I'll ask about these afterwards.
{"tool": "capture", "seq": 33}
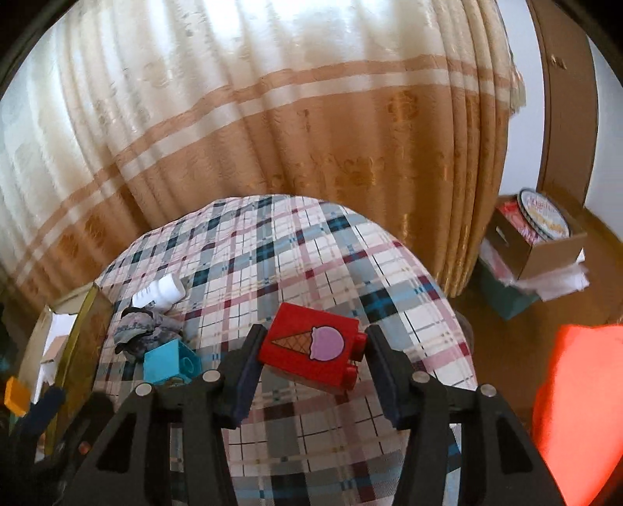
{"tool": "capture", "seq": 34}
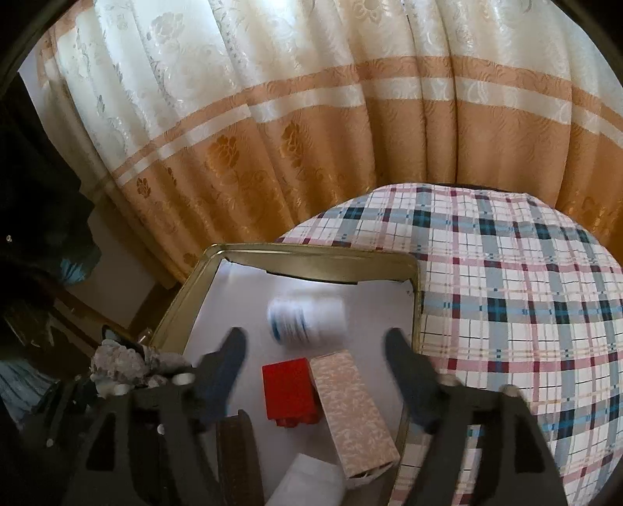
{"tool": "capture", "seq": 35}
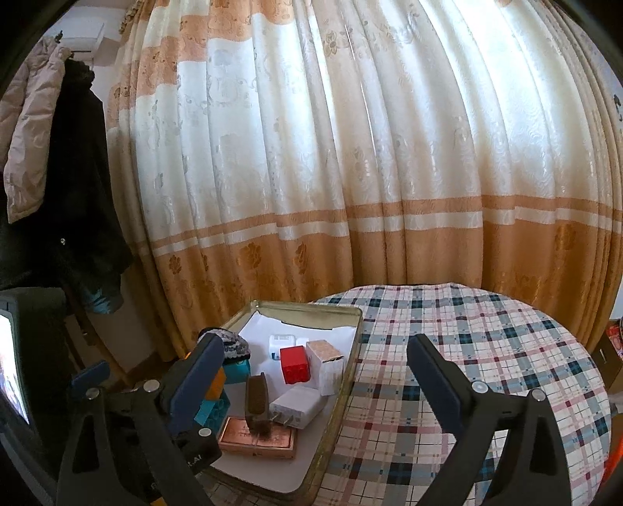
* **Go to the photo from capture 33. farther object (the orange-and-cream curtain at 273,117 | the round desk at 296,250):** The orange-and-cream curtain
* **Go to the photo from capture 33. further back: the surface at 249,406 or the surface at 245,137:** The surface at 245,137
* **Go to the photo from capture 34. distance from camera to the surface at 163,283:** 114.1 centimetres
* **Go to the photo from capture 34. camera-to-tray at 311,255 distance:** 21.1 centimetres
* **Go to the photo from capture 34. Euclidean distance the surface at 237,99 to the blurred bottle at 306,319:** 46.2 centimetres
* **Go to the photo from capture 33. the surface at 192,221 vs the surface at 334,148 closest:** The surface at 192,221
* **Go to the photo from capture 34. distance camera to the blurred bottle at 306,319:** 20.2 centimetres
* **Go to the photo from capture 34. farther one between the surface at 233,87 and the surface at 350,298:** The surface at 233,87
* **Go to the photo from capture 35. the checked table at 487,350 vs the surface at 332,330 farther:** The surface at 332,330
